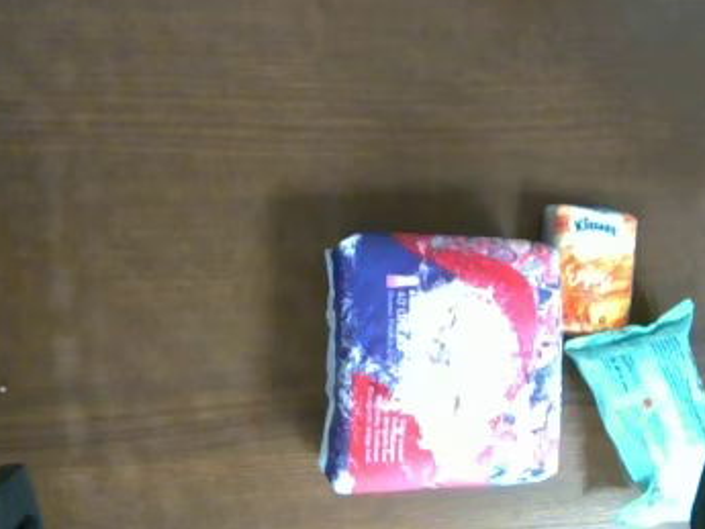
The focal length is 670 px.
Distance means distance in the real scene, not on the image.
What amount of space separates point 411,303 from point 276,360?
0.316 feet

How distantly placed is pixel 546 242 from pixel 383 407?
0.472ft

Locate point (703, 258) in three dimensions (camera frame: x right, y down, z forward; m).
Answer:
(0.229, -0.004, 0.424)

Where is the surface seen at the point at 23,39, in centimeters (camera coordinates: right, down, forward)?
(-19.1, -13.1, 38.9)

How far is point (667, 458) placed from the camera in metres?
0.362

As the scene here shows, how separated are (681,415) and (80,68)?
0.400m

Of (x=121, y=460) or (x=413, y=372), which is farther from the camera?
(x=121, y=460)

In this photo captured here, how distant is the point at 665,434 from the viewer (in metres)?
0.366

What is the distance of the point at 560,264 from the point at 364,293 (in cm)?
12.4

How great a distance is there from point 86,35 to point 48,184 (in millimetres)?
91

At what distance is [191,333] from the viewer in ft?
1.268

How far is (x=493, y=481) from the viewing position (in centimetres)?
34.7

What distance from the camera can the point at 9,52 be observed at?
0.387 m

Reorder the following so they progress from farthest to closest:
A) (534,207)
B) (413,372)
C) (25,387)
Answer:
(534,207)
(25,387)
(413,372)

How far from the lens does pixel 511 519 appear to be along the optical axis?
399mm

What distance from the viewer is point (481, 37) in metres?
0.419

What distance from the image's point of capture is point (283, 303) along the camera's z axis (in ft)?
1.290

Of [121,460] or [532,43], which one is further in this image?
[532,43]

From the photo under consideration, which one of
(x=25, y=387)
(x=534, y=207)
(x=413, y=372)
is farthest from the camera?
(x=534, y=207)

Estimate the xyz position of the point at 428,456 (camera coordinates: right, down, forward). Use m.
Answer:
(0.039, 0.098, 0.338)

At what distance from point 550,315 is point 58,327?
0.899 feet

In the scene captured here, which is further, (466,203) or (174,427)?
(466,203)

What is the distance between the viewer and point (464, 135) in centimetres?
41.2
